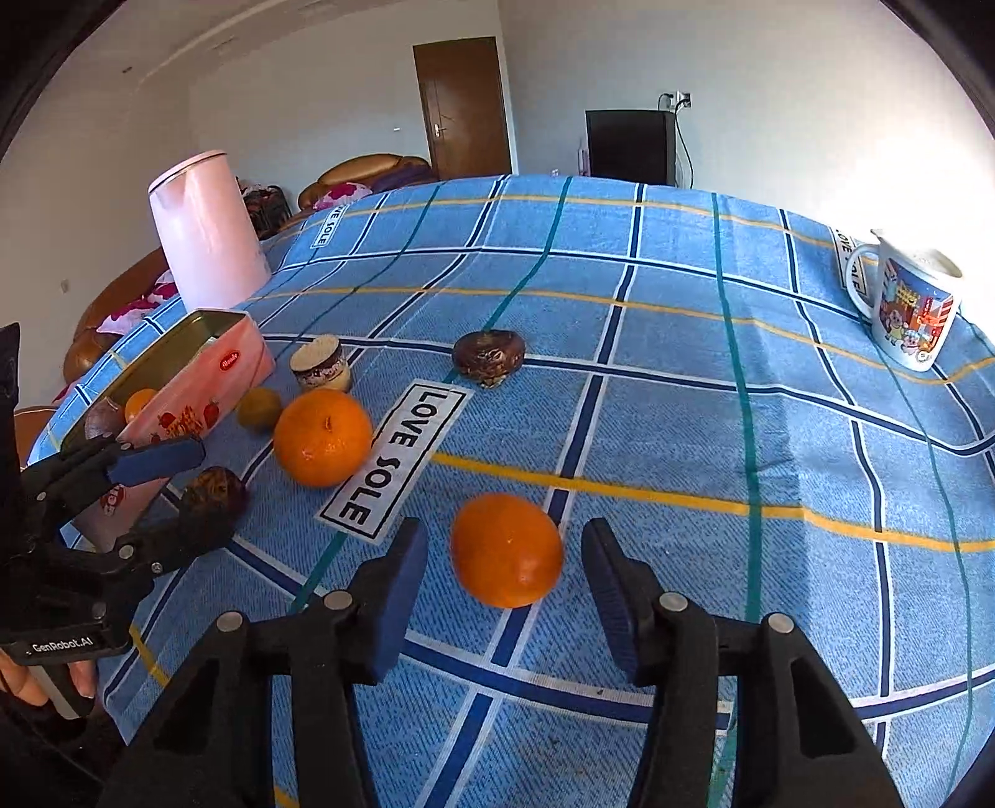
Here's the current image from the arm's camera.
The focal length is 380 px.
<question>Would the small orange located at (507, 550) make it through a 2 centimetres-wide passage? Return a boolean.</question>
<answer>false</answer>
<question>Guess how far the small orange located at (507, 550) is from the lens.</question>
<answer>Its depth is about 10.3 centimetres.</answer>
